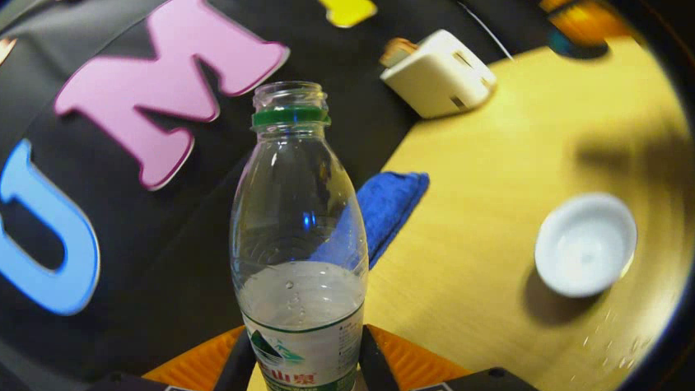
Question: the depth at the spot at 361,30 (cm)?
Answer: approx. 47.5cm

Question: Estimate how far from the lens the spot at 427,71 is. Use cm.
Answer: approx. 40.9cm

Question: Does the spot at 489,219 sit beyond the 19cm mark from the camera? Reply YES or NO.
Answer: YES

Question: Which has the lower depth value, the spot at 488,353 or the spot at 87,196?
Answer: the spot at 488,353

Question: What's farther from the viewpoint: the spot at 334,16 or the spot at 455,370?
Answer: the spot at 334,16

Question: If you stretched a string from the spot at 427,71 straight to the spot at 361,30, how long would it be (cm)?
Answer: approx. 20.1cm

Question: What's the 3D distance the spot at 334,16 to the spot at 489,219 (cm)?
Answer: approx. 51.5cm

